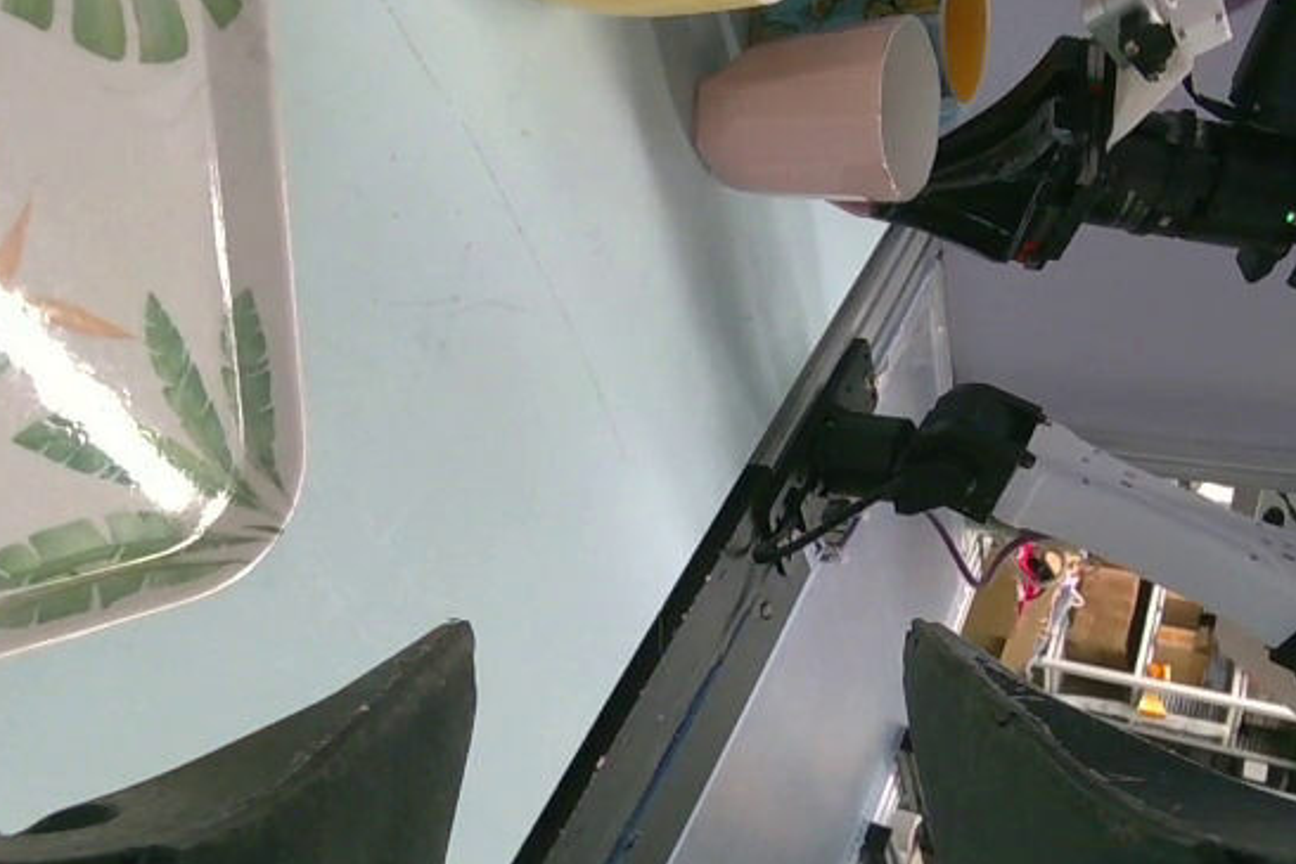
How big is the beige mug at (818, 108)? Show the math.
Actual size ≈ 12.6 cm
Opposite edges: (697, 108), (939, 108)
Apparent size = 939 - 697 = 242 px
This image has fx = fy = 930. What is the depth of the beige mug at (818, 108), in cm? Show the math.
Depth = focal length × actual size / apparent size = 930 × 12.6 / 242 = 48.4 cm
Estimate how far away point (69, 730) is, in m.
0.264
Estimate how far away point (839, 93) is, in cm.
43.7
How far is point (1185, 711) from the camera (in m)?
3.662
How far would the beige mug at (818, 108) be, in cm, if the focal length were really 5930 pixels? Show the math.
Depth = focal length × actual size / apparent size = 5930 × 12.6 / 242 = 308.8 cm
